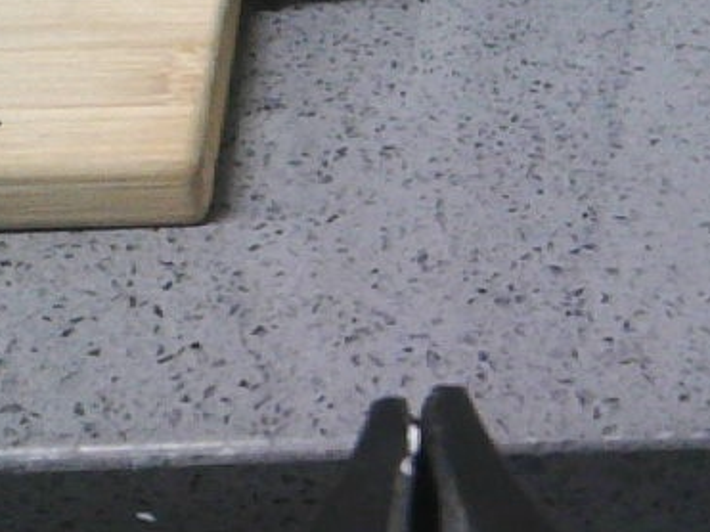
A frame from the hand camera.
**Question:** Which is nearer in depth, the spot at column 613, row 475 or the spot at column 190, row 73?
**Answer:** the spot at column 613, row 475

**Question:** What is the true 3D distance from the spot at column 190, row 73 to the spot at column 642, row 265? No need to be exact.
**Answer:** approximately 4in

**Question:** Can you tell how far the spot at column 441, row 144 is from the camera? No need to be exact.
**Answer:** approximately 8in

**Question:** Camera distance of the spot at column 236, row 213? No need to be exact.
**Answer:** approximately 8in

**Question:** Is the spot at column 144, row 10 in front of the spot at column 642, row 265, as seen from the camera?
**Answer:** no

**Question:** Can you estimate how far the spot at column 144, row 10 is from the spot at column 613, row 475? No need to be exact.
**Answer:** approximately 6in

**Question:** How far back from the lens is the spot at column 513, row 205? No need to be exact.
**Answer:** approximately 8in

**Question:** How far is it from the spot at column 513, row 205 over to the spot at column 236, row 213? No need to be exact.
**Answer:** approximately 2in

